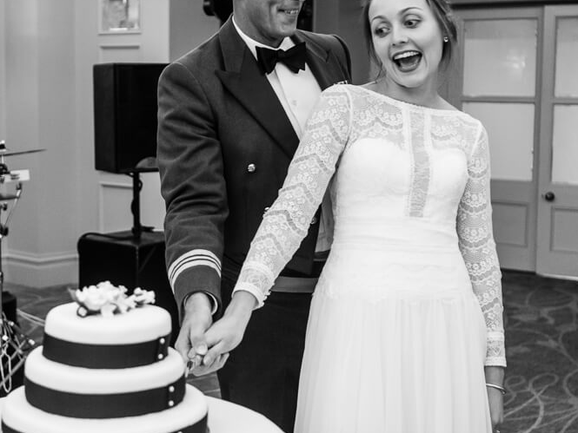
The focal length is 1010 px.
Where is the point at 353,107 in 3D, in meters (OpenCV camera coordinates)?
(0.13, -0.22, 2.01)

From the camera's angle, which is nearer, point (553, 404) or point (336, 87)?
point (336, 87)

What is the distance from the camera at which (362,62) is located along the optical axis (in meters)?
8.34

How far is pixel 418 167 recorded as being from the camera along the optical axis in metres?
2.00

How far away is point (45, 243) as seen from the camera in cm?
722

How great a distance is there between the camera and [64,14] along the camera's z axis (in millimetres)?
7069

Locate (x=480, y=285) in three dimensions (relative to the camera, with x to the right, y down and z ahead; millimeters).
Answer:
(389, 141, 2094)

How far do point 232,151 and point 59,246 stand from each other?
17.5 ft

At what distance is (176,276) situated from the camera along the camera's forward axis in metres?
1.92

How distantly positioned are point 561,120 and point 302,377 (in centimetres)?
611

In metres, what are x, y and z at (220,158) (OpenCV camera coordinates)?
(-0.15, -0.13, 2.17)

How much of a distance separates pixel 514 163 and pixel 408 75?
20.2 ft

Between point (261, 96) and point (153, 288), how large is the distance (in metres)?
3.75

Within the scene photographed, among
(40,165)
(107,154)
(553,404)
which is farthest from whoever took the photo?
(40,165)

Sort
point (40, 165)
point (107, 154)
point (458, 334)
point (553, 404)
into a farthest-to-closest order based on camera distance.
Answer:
point (40, 165) → point (107, 154) → point (553, 404) → point (458, 334)

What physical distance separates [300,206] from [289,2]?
51 cm

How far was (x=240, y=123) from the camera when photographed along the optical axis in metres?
2.21

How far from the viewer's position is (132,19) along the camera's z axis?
689 centimetres

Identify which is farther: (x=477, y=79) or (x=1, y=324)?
(x=477, y=79)

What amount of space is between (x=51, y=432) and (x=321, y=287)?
30.2 inches

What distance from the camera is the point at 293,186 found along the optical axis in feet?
6.39

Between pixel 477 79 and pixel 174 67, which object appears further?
pixel 477 79

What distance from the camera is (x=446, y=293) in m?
1.99
